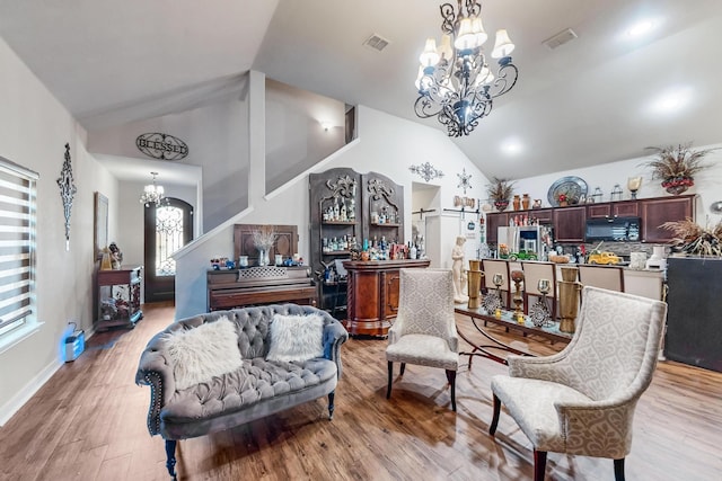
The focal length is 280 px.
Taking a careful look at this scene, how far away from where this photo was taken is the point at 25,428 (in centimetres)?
213

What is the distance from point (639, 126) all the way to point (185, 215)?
369 inches

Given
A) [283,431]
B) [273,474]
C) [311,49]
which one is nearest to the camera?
[273,474]

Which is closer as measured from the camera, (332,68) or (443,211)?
(332,68)

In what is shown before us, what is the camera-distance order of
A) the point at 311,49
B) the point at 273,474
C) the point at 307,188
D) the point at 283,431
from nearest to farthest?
the point at 273,474
the point at 283,431
the point at 311,49
the point at 307,188

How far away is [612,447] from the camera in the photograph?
1.46 metres

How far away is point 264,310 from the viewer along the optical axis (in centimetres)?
260

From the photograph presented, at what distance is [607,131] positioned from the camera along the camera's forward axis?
519cm

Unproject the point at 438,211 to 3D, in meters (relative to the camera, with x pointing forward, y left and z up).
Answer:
(6.57, -1.79, 0.68)

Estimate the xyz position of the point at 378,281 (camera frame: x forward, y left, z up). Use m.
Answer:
(4.27, -0.26, -0.61)

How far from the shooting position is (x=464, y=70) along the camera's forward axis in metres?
2.48

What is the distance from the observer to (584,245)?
5.99 meters

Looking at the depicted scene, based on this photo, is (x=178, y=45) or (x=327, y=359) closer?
(x=327, y=359)

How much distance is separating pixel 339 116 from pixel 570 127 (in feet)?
15.1

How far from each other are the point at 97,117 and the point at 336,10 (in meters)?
3.53

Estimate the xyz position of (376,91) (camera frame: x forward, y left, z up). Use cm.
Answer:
(485, -26, 255)

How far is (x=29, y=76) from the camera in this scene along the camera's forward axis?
8.44ft

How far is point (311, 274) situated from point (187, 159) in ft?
10.3

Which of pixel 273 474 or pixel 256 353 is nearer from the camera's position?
pixel 273 474

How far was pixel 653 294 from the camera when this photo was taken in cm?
347

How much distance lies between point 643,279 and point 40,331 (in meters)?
6.74

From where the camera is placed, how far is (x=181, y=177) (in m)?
5.96

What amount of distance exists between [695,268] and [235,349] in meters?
4.81
